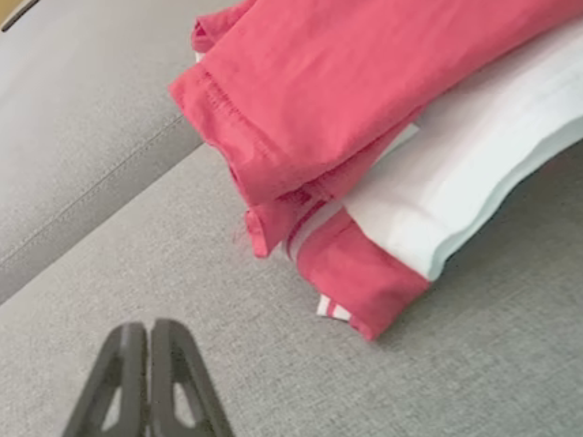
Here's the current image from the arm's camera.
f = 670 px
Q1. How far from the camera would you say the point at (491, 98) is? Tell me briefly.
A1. 216 millimetres or so.

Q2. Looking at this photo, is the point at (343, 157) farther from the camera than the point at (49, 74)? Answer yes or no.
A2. No

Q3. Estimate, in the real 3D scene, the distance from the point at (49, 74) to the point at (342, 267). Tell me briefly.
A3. Somewhere around 862 millimetres.

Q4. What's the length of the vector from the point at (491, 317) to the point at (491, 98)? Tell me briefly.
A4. approx 64 millimetres

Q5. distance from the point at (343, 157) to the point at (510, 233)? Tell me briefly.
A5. Roughly 57 millimetres.

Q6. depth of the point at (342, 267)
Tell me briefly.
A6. 222 millimetres or so.

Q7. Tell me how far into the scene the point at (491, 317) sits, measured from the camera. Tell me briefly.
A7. Maybe 206 millimetres.

